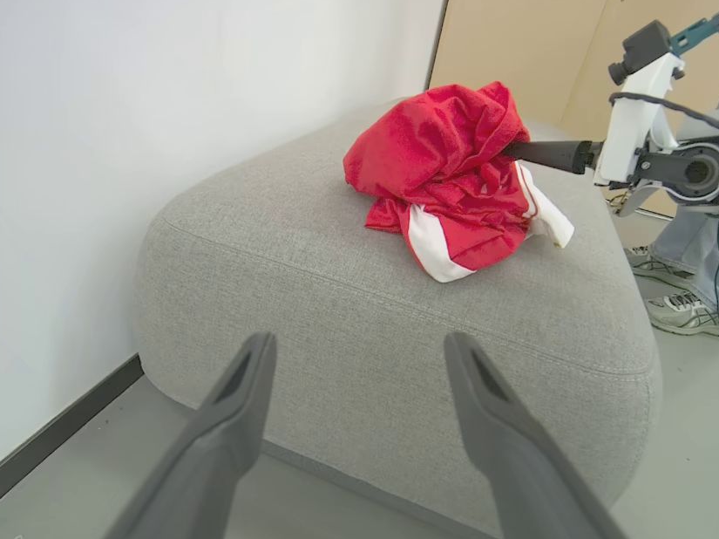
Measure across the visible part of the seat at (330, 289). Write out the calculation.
True span ≈ 51.4 cm
Edges: (148, 229), (661, 399)
Span in the image = √((661 − 148)² + (399 − 229)²) = 540 px
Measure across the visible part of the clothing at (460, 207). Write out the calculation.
True span ≈ 16.3 cm
Edges: (409, 98), (488, 267)
Span in the image = √((488 − 409)² + (267 − 98)²) = 187 px
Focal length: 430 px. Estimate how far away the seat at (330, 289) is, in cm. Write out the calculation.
Depth = focal length × true span ÷ span in the image = 430 × 51.4 ÷ 540 = 40.9 cm
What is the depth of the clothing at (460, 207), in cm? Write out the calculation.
Depth = focal length × true span ÷ span in the image = 430 × 16.3 ÷ 187 = 37.5 cm
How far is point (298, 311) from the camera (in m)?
0.398
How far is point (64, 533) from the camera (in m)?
0.462
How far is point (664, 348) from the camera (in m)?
0.968
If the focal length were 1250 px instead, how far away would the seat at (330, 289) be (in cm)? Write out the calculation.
Depth = focal length × true span ÷ span in the image = 1250 × 51.4 ÷ 540 = 119.0 cm
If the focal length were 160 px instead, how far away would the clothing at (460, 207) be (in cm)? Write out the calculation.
Depth = focal length × true span ÷ span in the image = 160 × 16.3 ÷ 187 = 13.9 cm
